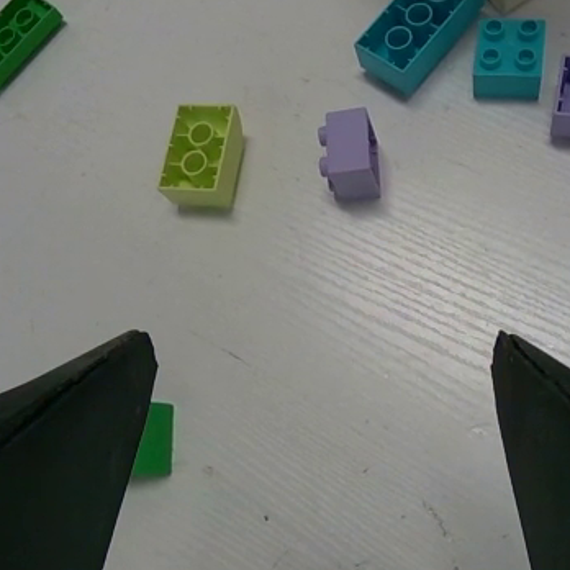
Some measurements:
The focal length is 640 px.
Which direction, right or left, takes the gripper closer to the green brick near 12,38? left
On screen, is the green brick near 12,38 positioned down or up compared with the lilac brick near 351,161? up
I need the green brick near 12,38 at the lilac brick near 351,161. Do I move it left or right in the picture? right
